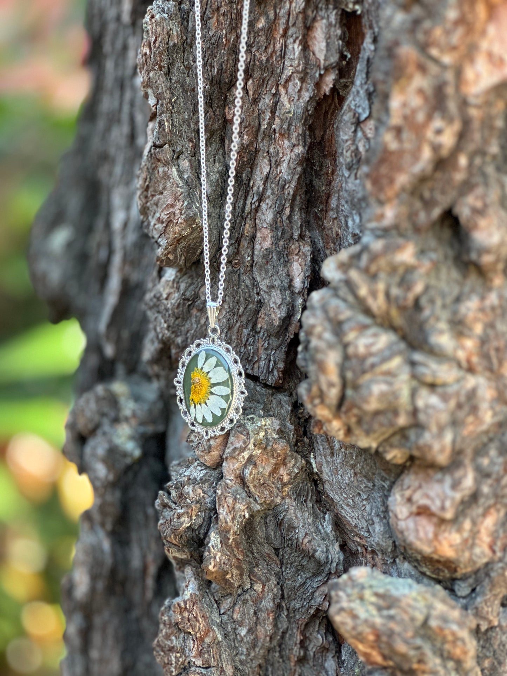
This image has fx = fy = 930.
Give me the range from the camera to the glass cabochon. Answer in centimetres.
29.1
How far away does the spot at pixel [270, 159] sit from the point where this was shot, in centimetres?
29.3
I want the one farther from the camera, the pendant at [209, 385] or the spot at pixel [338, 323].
pendant at [209, 385]
